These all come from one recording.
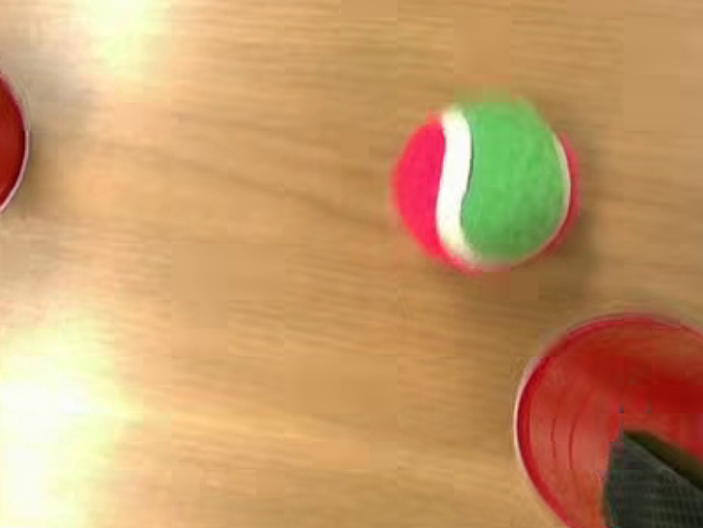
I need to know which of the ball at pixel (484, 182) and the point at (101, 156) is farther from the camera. the point at (101, 156)
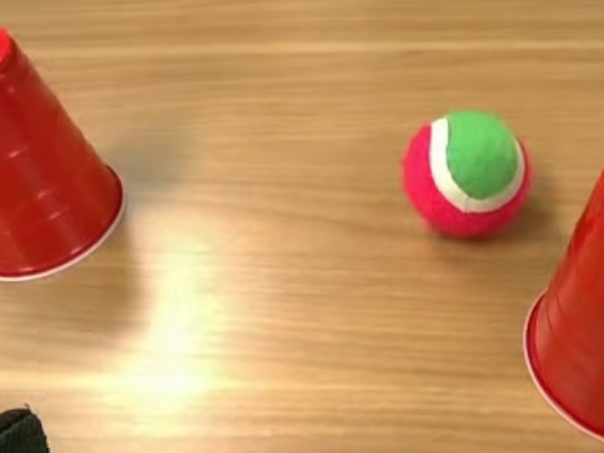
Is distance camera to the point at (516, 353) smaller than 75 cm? yes
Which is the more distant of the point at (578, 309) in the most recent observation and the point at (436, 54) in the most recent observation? the point at (436, 54) in the most recent observation
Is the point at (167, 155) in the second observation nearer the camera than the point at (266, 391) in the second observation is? no
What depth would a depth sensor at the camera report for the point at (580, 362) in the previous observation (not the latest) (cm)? approximately 26.7 cm
